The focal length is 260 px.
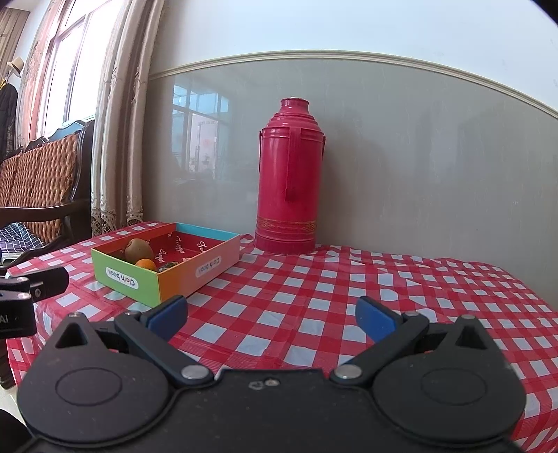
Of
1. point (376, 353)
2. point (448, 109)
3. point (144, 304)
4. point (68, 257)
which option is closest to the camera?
point (376, 353)

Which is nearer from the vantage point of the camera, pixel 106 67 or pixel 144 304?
pixel 144 304

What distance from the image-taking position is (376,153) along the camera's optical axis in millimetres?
619

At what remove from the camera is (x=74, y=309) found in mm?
271

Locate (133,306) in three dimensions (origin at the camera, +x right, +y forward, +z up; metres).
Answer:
(-0.191, 0.314, -0.097)

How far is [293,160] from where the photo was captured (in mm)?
509

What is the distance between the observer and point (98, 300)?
310 mm

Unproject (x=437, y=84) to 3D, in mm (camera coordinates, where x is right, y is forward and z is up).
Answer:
(458, 517, 421)

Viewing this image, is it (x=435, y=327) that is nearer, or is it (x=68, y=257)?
(x=435, y=327)

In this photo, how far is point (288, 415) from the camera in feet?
0.142

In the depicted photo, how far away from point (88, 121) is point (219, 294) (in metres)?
0.994

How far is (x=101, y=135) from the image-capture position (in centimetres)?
69.3

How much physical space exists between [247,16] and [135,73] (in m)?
0.431

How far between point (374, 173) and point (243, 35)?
0.603 m

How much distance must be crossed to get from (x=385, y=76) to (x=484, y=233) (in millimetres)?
523

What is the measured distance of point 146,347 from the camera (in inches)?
2.53

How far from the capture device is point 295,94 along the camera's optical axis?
0.647 meters

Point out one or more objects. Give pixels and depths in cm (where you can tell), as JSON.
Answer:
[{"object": "kiwi", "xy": [138, 249], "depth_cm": 41.0}, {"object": "orange", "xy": [145, 265]}]
